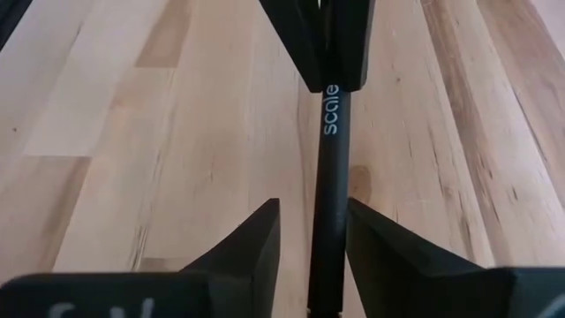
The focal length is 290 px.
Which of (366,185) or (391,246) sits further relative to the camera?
(366,185)

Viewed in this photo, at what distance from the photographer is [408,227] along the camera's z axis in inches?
5.77

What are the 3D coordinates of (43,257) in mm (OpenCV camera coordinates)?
(-123, 49, 142)

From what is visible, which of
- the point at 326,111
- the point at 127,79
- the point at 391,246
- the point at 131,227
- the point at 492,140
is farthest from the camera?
the point at 127,79

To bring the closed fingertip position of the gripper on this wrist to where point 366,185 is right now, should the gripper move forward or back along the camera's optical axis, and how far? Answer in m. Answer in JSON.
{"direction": "forward", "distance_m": 0.048}

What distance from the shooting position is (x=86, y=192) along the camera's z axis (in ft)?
0.516

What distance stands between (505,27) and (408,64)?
86 millimetres

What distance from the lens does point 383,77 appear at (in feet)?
0.626

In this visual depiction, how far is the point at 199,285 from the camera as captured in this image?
0.113 feet

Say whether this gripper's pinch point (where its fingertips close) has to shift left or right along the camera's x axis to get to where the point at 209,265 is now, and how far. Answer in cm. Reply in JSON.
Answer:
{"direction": "left", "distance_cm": 2.7}

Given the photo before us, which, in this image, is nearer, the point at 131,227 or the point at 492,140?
the point at 131,227

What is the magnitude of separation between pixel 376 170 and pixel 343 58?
93mm

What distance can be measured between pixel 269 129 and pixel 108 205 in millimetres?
98

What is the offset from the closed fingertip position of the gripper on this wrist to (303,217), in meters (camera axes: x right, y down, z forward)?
(-0.003, 0.012, 0.040)

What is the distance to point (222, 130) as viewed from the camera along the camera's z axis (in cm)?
17.4

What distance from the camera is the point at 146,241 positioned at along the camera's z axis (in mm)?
145

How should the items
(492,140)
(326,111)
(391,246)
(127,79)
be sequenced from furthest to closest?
(127,79), (492,140), (326,111), (391,246)

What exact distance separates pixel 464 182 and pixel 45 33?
305 millimetres

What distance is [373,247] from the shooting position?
0.247 feet

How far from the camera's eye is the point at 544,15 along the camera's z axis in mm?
215

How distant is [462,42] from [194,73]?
0.625 feet

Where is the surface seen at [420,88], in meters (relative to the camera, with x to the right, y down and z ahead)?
(0.086, -0.046, 0.186)

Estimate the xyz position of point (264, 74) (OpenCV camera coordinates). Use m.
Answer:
(-0.016, -0.057, 0.193)

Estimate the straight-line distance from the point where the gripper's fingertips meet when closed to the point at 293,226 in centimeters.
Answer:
4.2

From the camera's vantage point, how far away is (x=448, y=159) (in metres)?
0.163

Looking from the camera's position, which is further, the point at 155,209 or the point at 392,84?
the point at 392,84

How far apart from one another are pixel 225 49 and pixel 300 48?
0.139 metres
